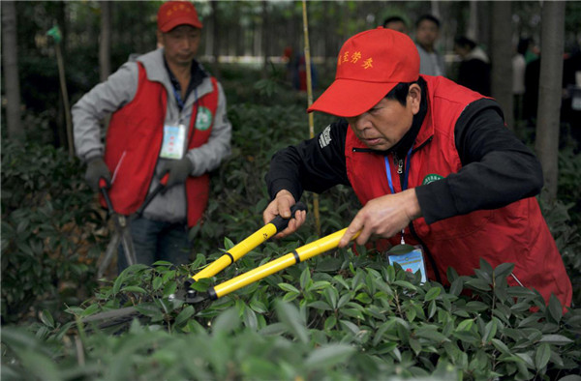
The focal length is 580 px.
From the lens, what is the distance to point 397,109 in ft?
6.95

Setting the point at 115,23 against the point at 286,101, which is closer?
the point at 286,101

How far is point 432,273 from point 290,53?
17.5 m

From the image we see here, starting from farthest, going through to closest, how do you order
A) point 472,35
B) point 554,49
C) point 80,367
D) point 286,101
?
point 472,35 > point 286,101 > point 554,49 > point 80,367

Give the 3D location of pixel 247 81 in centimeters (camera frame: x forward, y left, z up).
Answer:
(1942, 145, 367)

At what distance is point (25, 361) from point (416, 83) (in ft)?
5.39

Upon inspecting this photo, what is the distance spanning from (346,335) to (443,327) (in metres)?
0.34

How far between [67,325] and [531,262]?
1.67 m

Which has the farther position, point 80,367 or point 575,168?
point 575,168

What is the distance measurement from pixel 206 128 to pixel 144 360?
2.92m

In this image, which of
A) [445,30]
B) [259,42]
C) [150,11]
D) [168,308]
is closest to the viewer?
[168,308]

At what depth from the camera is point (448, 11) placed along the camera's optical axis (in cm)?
3169

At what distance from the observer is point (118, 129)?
148 inches

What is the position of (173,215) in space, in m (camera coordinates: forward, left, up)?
(3.82, 0.77, -0.16)

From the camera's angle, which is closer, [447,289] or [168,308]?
[168,308]

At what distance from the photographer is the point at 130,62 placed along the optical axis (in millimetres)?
3773

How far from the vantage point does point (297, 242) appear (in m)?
2.24

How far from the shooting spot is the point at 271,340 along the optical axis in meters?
1.12

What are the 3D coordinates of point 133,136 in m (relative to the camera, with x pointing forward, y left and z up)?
(3.72, 1.02, 0.35)

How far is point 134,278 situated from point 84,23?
1889 cm

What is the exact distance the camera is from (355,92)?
207 cm

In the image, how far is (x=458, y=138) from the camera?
6.86ft

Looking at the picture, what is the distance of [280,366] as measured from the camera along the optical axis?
105 centimetres
